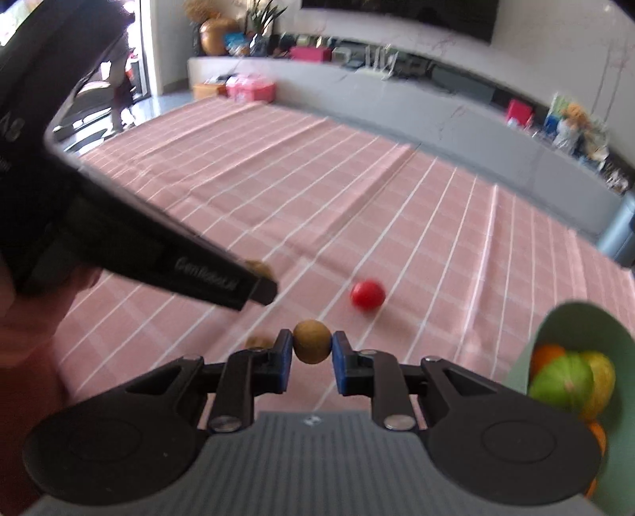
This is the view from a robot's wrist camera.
depth from camera for the point at (359,75) -> 54.8 inches
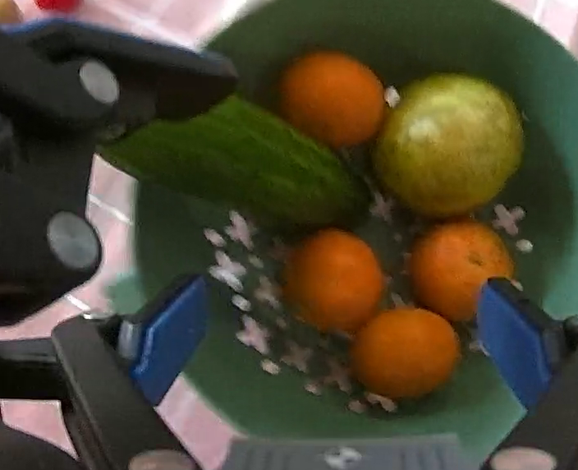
depth from camera for the point at (87,392) -> 3.0 inches
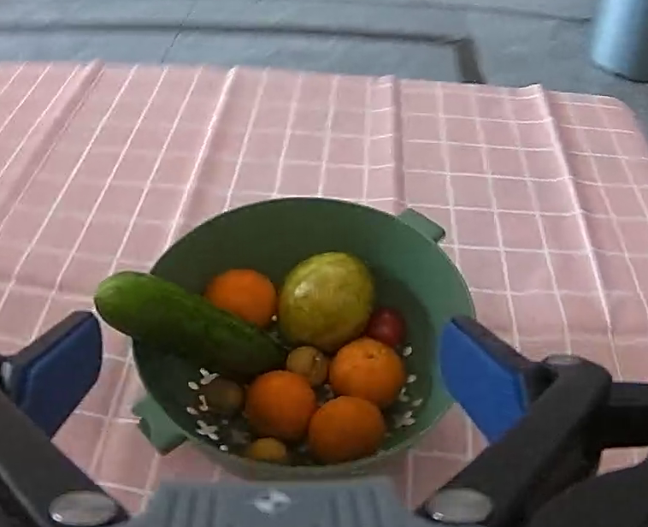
depth from camera for the point at (184,51) -> 59.0 inches
